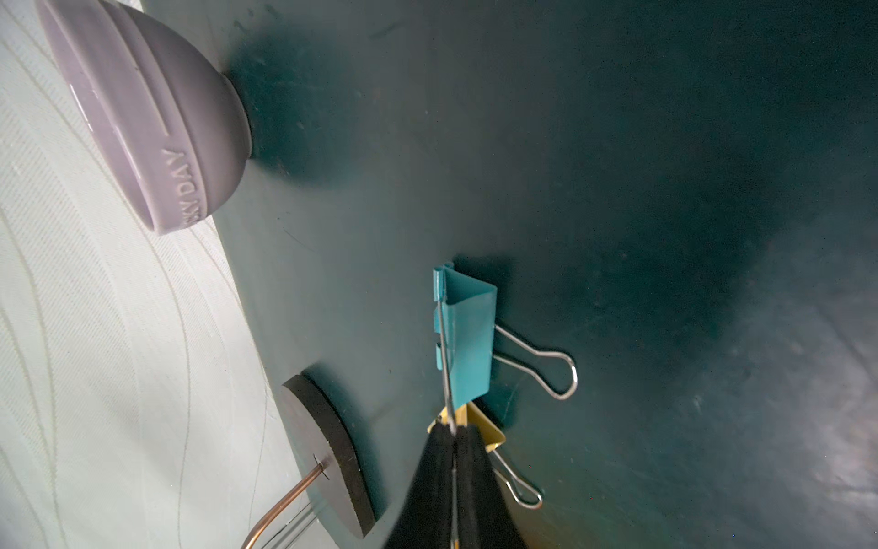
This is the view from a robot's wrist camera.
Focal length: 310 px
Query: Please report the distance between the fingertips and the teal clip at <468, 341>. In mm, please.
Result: 33
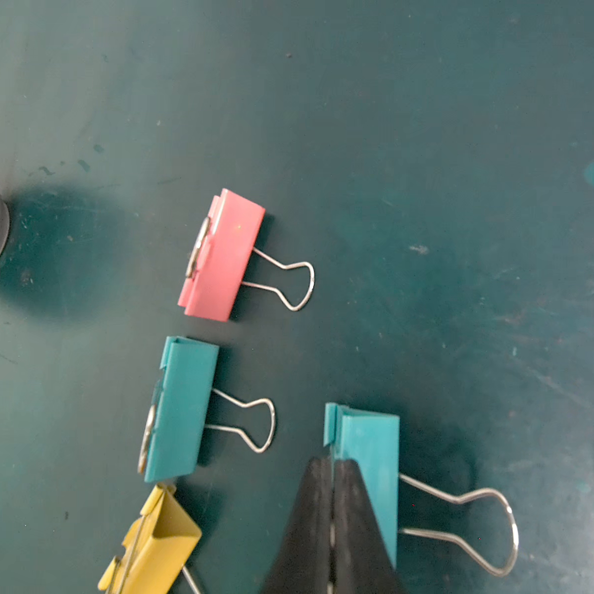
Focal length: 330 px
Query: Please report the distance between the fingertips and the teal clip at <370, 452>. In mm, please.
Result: 17
